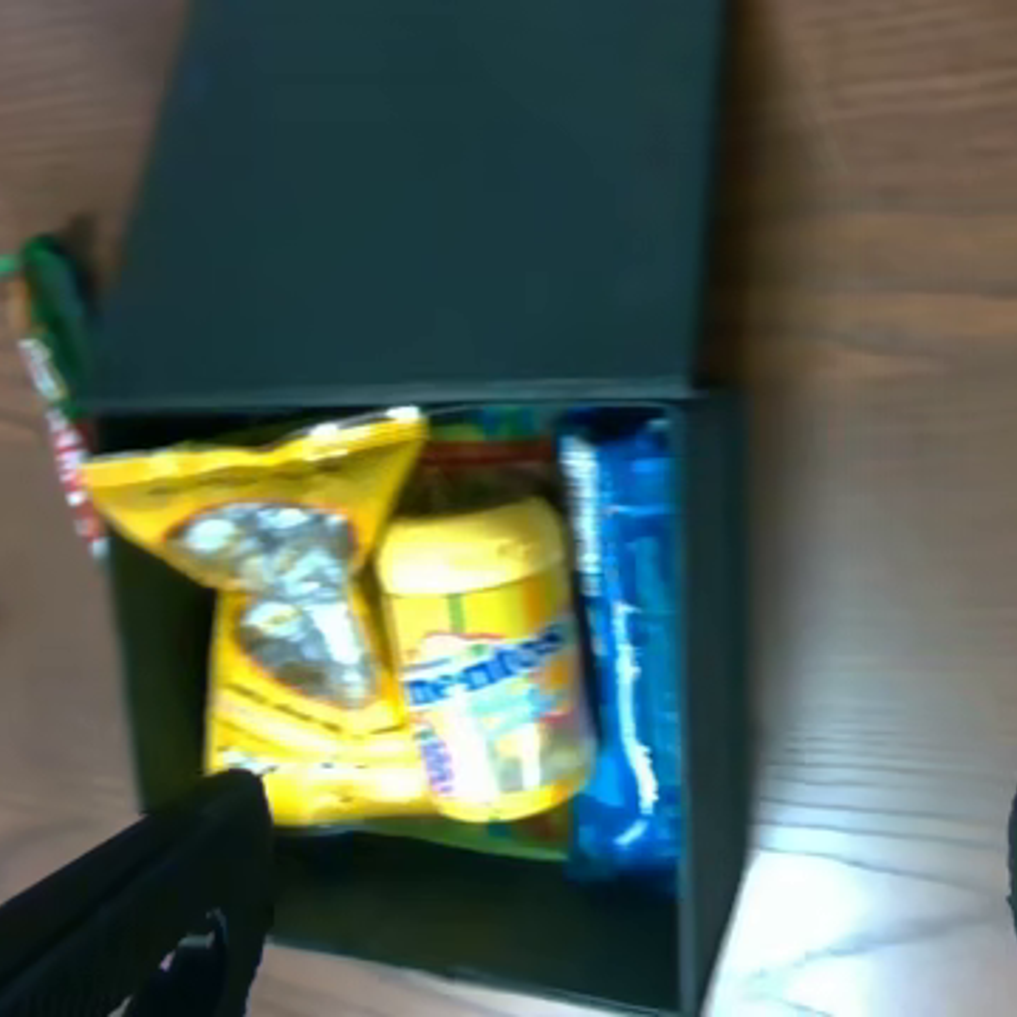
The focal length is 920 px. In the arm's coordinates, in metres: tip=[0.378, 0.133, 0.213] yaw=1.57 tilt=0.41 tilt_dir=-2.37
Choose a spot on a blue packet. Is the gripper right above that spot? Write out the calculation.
Blue packet: pixel (614, 442)
Where the gripper would land: (823, 520)
Offset right in the image ~ -0.059 m
Offset up in the image ~ 0.028 m
Image right, in the arm's axes = (cos(yaw), sin(yaw)) = (cos(1.57), sin(1.57)) = (0.001, 1.000)
Image up, in the arm's axes = (-sin(yaw), cos(yaw)) = (-1.000, 0.001)
Move = offset right * image right + offset up * image up = -0.059 * (0.001, 1.000) + 0.028 * (-1.000, 0.001) = (-0.028, -0.059) m
Goal = tip + move = (0.378, 0.133) + (-0.028, -0.059) = (0.350, 0.074) m
Distance to move = sqrt((-0.028)**2 + (-0.059)**2) = 0.065 m
Lined up (within 0.02 m)? 0.065 >= 0.02, so no
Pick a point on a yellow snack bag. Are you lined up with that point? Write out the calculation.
Yellow snack bag: pixel (255, 518)
Where the gripper would land: (823, 520)
Offset right in the image ~ -0.167 m
Offset up in the image ~ 0.003 m
Image right, in the arm's axes = (cos(yaw), sin(yaw)) = (cos(1.57), sin(1.57)) = (0.001, 1.000)
Image up, in the arm's axes = (-sin(yaw), cos(yaw)) = (-1.000, 0.001)
Move = offset right * image right + offset up * image up = -0.167 * (0.001, 1.000) + 0.003 * (-1.000, 0.001) = (-0.003, -0.167) m
Goal = tip + move = (0.378, 0.133) + (-0.003, -0.167) = (0.375, -0.034) m
Distance to move = sqrt((-0.003)**2 + (-0.167)**2) = 0.167 m
Lined up (within 0.02 m)? 0.167 >= 0.02, so no
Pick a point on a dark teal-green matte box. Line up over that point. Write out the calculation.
Dark teal-green matte box: pixel (419, 227)
Where the gripper would land: (823, 520)
Offset right in the image ~ -0.115 m
Offset up in the image ~ 0.091 m
Image right, in the arm's axes = (cos(yaw), sin(yaw)) = (cos(1.57), sin(1.57)) = (0.001, 1.000)
Image up, in the arm's axes = (-sin(yaw), cos(yaw)) = (-1.000, 0.001)
Move = offset right * image right + offset up * image up = -0.115 * (0.001, 1.000) + 0.091 * (-1.000, 0.001) = (-0.091, -0.115) m
Goal = tip + move = (0.378, 0.133) + (-0.091, -0.115) = (0.287, 0.018) m
Distance to move = sqrt((-0.091)**2 + (-0.115)**2) = 0.147 m
Lined up to begin with (within 0.02 m)? 0.147 >= 0.02, so no
